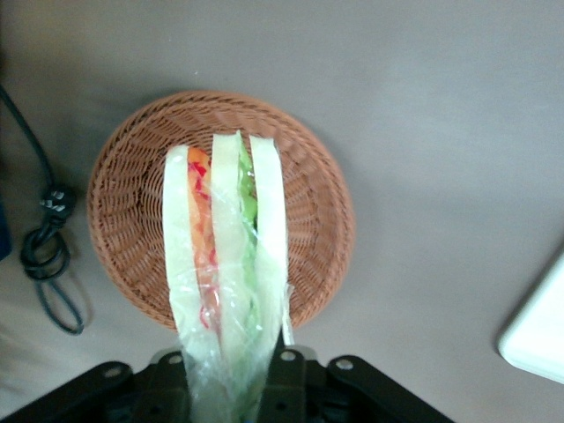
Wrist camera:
**Say the depth of the spot at pixel (418, 75). Answer in a sentence.**
That's 36.2 centimetres.

**Find which of the spot at pixel (102, 319) and the spot at pixel (275, 112) lies farther from the camera. Answer in a sentence.**
The spot at pixel (102, 319) sits farther back.

**Give me the depth of the spot at pixel (36, 105). Tell me briefly.**
Roughly 39.9 centimetres.

**Checking: how far is the spot at pixel (136, 250) from my camera right now? Tell me briefly.**
Close to 41.8 centimetres.

**Could you work out the distance between the spot at pixel (131, 160) and the spot at pixel (418, 80)? Tell me briefly.**
About 32.3 centimetres apart.

**Tell me how far into the scene the spot at pixel (418, 80) sits, measured from the camera. Tell me briefly.**
36.3 centimetres.

**how far between the spot at pixel (275, 112) and the spot at pixel (418, 75)
Tell me briefly.**
Somewhere around 16.2 centimetres.

